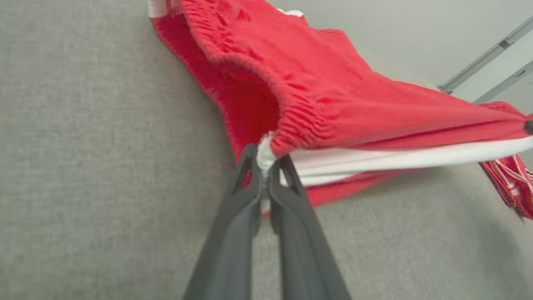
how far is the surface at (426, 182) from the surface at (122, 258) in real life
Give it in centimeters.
Measured in 3D, the distance from the surface at (122, 258) to the surface at (426, 182) is 26.8 cm.

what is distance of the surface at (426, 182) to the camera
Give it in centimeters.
The range from the camera to the surface at (426, 182) is 27.7 cm.

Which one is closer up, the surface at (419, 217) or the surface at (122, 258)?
Of the surface at (419, 217) and the surface at (122, 258), the shallower in depth is the surface at (122, 258).

